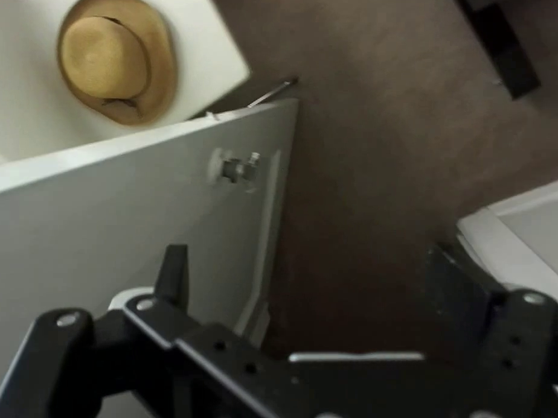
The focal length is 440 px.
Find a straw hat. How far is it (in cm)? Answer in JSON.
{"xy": [116, 55], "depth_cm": 99.5}
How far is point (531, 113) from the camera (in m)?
1.339
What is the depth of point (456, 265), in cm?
13.8
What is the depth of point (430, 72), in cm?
138.5
